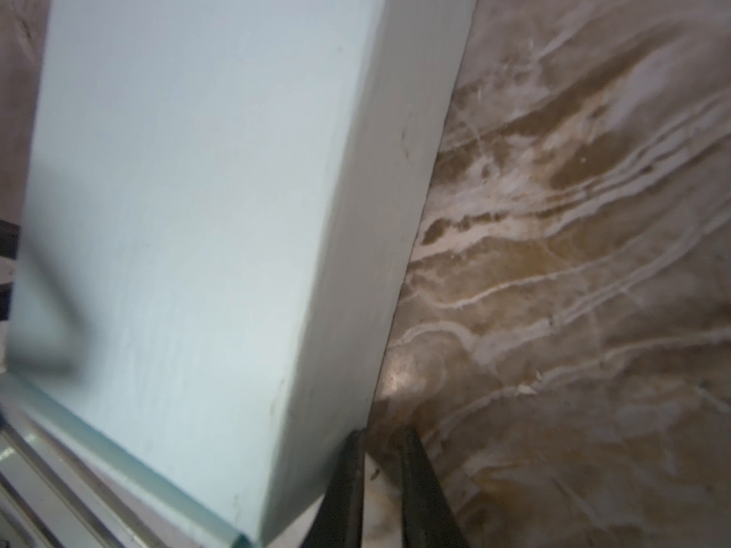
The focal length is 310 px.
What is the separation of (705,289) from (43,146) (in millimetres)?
182

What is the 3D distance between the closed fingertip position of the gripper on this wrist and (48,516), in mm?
199

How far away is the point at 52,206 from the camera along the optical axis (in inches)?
3.71

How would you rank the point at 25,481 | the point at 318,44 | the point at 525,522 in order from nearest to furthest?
the point at 318,44
the point at 525,522
the point at 25,481

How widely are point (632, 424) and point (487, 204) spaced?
65mm

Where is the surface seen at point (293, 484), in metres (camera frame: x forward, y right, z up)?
(0.073, -0.016, -0.046)

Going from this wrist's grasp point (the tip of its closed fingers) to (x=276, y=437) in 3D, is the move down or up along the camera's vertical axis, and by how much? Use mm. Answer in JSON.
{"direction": "up", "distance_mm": 17}

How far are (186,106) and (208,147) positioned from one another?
0.040 ft

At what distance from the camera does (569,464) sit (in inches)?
3.15

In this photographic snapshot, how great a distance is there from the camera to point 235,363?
0.232 ft

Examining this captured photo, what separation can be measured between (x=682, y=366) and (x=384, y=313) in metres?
0.07

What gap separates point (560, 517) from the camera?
8.1 cm

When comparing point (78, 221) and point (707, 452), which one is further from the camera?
point (78, 221)

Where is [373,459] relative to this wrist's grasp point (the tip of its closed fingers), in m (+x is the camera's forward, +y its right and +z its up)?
(0.007, -0.001, -0.007)

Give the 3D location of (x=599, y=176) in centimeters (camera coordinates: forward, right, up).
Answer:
(7.6, 6.1, 2.4)

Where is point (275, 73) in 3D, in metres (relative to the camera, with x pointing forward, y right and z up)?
(0.067, -0.019, 0.040)

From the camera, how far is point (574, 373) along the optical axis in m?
0.08

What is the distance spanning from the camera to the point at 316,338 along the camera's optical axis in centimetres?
6.8

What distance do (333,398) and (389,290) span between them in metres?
0.03

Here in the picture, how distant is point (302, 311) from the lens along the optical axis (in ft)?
0.21

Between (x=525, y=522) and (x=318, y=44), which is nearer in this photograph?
(x=318, y=44)

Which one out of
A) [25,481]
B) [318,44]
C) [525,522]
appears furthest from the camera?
[25,481]

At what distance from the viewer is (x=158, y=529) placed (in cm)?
14.2

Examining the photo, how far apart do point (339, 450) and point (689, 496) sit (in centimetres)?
8.8

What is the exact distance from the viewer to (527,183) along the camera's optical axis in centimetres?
8.2

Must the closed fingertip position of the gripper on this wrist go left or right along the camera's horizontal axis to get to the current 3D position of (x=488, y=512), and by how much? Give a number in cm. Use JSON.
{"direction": "right", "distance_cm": 3.2}

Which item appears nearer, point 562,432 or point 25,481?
point 562,432
